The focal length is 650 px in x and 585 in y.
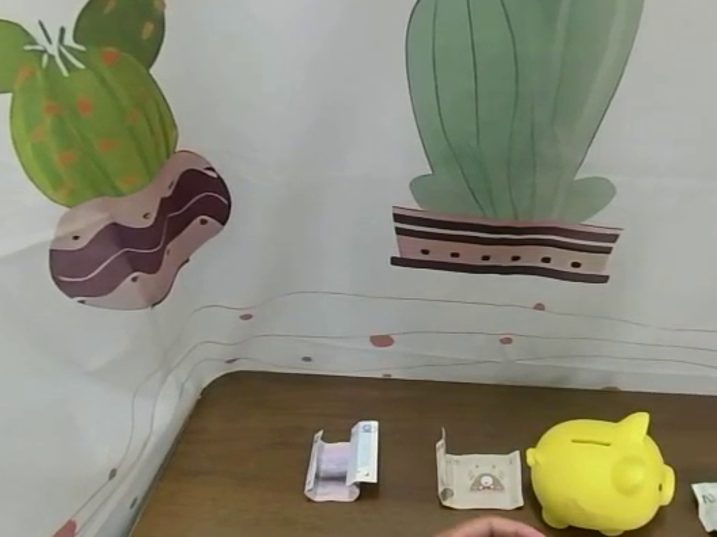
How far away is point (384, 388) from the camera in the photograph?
72.3cm

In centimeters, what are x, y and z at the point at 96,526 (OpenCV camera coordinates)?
(-21.7, 24.0, 55.7)

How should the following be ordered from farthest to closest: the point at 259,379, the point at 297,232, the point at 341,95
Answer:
the point at 259,379, the point at 297,232, the point at 341,95

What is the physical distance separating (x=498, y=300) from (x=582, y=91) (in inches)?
9.10

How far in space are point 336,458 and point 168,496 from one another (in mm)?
162

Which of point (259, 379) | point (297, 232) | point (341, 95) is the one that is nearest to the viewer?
point (341, 95)

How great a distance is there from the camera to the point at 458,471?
614 millimetres

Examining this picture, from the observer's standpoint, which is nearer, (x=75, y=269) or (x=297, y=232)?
(x=75, y=269)

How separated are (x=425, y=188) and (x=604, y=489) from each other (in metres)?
0.303

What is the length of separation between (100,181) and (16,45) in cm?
10.1

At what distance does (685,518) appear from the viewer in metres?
0.540

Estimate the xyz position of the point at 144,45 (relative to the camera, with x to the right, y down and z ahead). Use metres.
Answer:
(-0.137, -0.160, 0.448)

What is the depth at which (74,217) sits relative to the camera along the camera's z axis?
1.591 feet

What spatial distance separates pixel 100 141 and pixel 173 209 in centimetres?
9.6

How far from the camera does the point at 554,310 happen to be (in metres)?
0.594

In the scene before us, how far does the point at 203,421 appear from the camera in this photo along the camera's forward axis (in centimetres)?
71.0

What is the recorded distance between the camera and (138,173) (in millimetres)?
478

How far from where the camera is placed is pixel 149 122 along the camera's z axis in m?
0.479

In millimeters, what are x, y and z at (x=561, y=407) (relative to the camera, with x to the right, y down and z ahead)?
(218, 167, 672)

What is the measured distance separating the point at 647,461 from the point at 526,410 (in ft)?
0.611

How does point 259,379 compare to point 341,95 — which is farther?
point 259,379

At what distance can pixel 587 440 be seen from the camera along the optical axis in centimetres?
51.8
